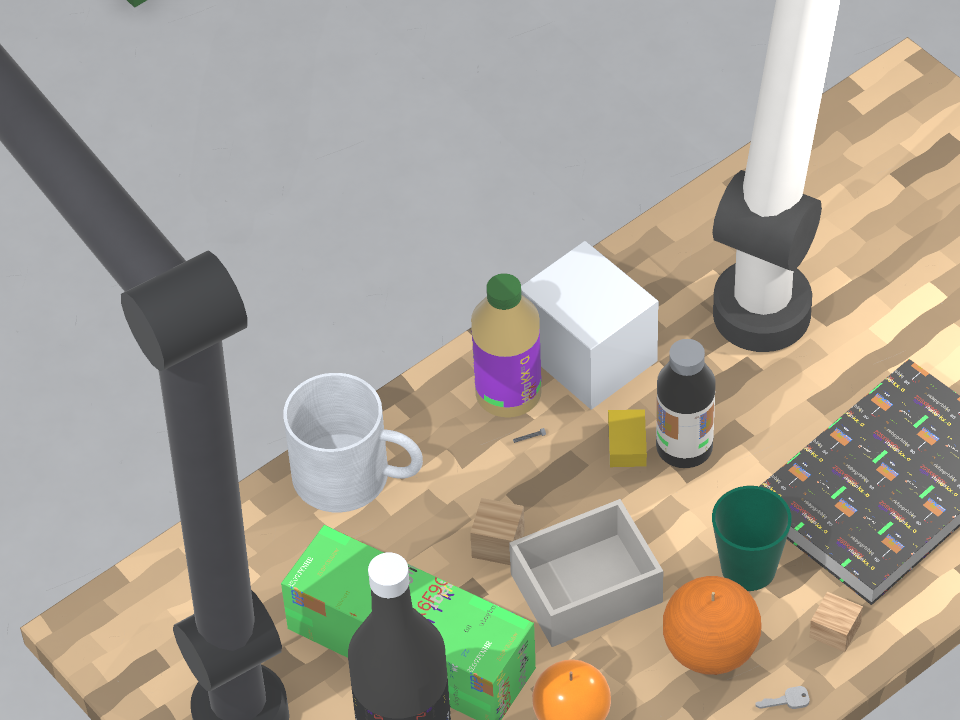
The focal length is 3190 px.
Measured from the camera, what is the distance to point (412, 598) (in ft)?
8.689

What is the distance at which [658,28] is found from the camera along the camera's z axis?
4.202 m

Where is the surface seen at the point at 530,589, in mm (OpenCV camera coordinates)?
(43, 194, 2696)

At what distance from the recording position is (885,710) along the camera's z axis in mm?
3548

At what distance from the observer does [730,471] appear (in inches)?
110.43

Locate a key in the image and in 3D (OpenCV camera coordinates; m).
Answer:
[788, 699], at (0.257, 0.282, 2.655)

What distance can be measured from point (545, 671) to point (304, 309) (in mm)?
1369

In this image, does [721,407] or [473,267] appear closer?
[721,407]

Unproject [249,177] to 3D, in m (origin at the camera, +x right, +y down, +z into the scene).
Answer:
(-0.294, -0.233, 4.065)

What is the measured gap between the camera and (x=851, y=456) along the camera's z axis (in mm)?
2781

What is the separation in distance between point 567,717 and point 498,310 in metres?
0.373

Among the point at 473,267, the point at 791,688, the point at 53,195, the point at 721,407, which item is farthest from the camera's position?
the point at 473,267

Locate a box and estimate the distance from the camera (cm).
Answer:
(593, 324), 279.9 cm

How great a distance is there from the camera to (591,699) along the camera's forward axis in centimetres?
260.4

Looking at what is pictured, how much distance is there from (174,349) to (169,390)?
0.265ft

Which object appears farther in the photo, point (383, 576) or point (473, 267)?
point (473, 267)

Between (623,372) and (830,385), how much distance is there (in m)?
0.187

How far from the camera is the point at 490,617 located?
8.642 ft

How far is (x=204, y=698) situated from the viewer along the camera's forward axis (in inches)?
103.86
